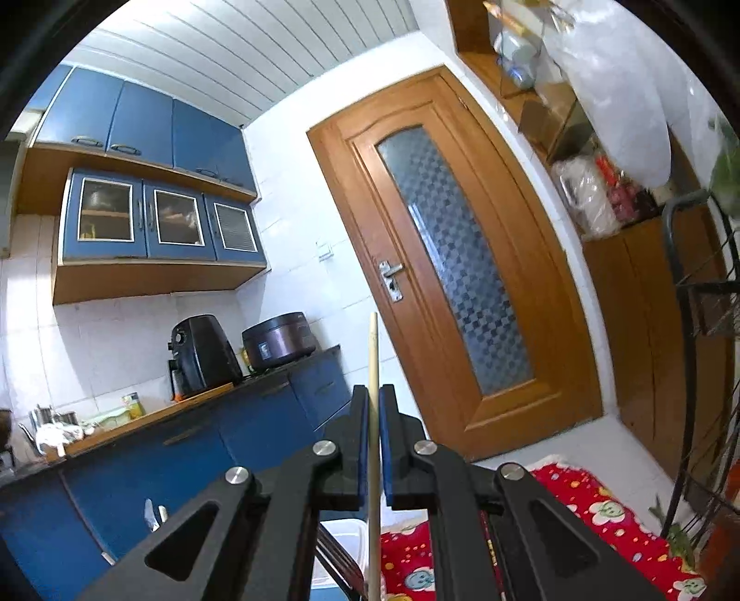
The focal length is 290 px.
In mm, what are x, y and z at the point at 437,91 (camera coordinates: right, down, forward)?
(333, -1159, 1051)

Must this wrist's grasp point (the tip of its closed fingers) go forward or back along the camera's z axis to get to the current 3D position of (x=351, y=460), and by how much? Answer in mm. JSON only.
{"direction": "back", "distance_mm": 52}

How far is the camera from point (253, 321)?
5.072 feet

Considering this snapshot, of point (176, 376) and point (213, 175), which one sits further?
point (213, 175)

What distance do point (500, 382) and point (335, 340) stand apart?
0.803 m

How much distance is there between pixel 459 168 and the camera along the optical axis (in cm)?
108.7

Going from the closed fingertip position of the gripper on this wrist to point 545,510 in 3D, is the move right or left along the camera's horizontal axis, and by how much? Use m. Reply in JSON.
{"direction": "right", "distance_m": 0.044}

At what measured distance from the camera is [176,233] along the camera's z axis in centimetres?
92.4

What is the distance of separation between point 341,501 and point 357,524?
0.220m

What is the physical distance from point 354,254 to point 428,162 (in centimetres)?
55.7

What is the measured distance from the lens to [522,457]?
105.0 centimetres

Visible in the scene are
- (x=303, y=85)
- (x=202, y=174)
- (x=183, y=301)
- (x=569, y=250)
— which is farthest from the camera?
(x=303, y=85)

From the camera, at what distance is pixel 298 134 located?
1.332 meters

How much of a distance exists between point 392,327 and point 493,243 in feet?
1.886

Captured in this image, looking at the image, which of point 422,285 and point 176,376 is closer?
point 176,376

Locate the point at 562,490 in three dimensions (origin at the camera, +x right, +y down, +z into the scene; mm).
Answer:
(208, 184, 215)

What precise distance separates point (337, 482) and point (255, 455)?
81.6 centimetres

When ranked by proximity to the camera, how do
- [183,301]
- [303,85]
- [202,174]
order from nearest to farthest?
[202,174] < [183,301] < [303,85]

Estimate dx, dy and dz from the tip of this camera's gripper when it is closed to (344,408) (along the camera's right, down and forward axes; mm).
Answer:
(-122, 363, 1130)

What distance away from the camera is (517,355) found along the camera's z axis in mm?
1103

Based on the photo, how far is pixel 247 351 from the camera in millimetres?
1180

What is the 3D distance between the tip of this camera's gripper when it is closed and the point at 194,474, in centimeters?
67.5

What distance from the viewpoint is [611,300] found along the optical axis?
73.0 cm

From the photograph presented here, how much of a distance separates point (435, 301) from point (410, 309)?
113 mm

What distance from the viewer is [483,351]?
45.31 inches

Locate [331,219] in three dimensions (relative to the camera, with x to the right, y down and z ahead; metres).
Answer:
(-0.192, -0.499, 1.322)

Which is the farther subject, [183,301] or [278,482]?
[183,301]
